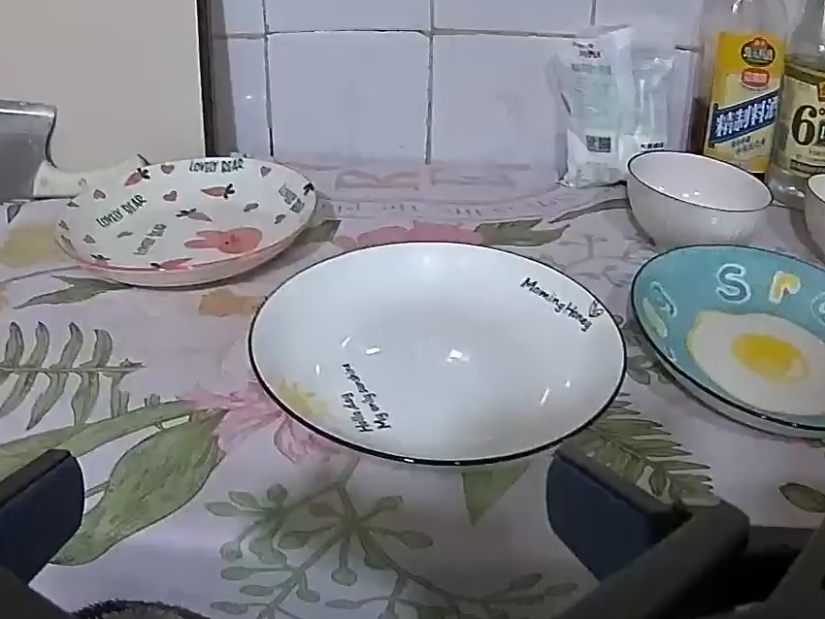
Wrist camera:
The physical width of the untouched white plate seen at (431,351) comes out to 200 mm.
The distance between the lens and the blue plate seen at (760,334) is 404 mm.
